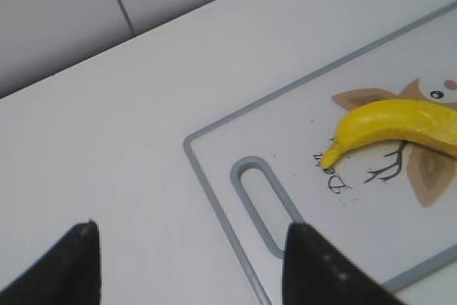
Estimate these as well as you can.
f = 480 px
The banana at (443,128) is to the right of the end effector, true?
Yes.

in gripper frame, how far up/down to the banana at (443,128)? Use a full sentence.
The gripper's vertical error to the banana at (443,128), expressed in its own frame, is 68 mm down.

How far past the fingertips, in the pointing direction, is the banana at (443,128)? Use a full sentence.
Along the gripper's pointing direction, the banana at (443,128) lies ahead of the fingertips by 285 mm.

